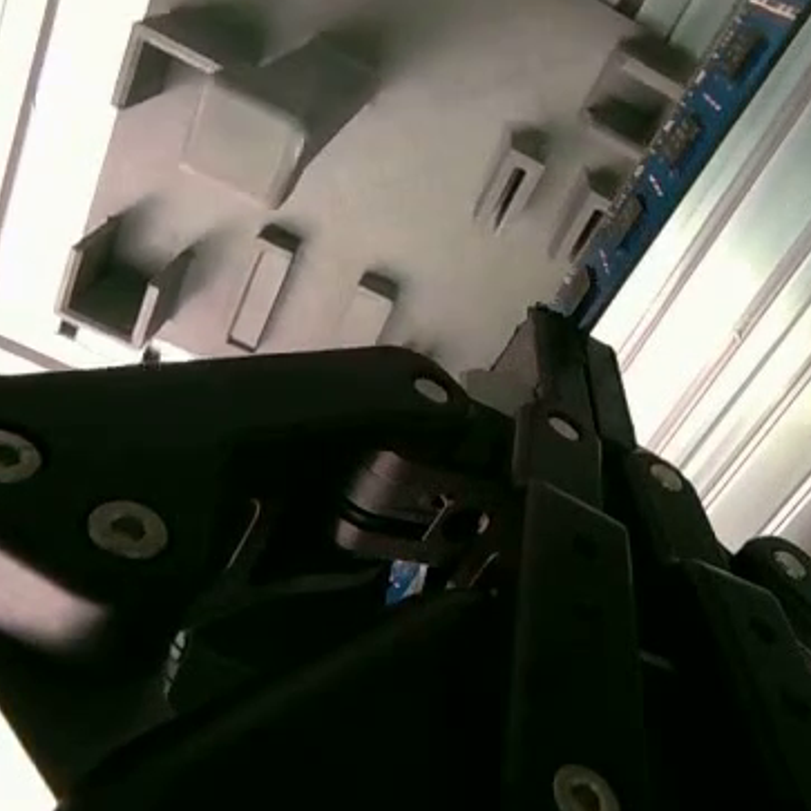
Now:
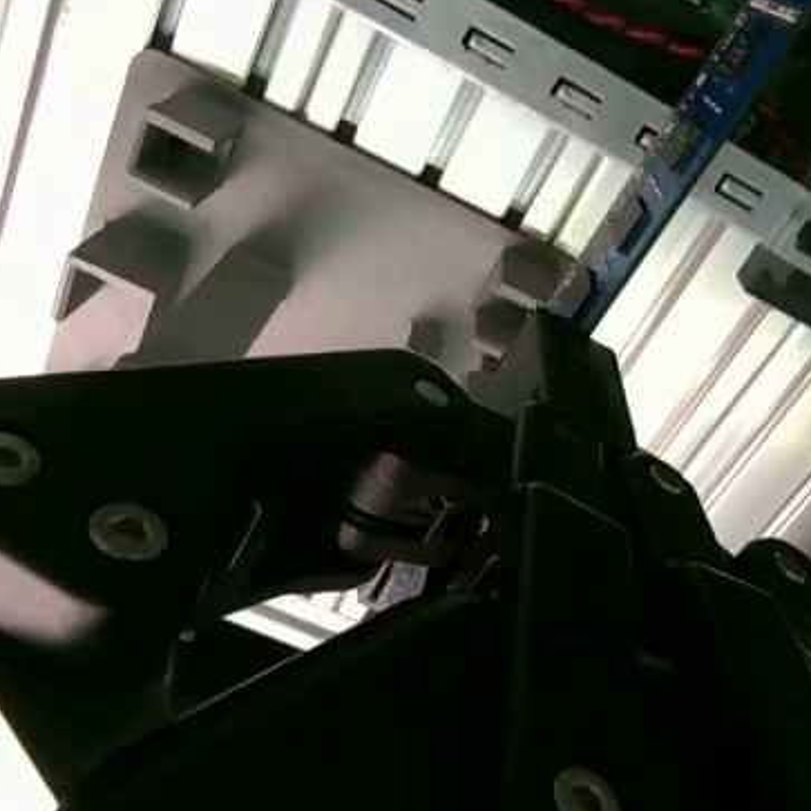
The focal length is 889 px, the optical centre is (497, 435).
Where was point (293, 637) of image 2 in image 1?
hidden
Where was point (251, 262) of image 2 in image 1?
[336, 54]
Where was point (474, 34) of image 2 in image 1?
out of view
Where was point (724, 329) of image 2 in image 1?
out of view
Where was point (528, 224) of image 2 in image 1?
[646, 12]
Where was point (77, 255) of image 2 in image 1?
[145, 25]
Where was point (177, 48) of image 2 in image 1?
out of view
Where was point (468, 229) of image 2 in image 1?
[579, 16]
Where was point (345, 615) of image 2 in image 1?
hidden
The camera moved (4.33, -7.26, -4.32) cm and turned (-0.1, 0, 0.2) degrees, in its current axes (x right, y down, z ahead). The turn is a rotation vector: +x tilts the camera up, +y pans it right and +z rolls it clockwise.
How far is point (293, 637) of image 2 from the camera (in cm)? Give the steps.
Match in image 1: hidden, so can't triangulate
Depth ≈ 51.4 cm
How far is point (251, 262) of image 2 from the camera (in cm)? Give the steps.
Match in image 1: (336, 54)
Lens distortion: small
Corrected for the turn = (336, 54) rotated by (0.1, 0, -0.2) degrees = (335, 53)
Parallax in y = 53 - 262 = -209 px
Pixels from centre = 53 - 435 = -382 px
Depth = (focal length · move down - pixels from centre · move ahead) / parallax = (889 · (-7.26) - (-382) · (-4.32)) / (-209) = (-6454.14 - 1650.24) / (-209) = -8104.38 / (-209) = 38.8 cm
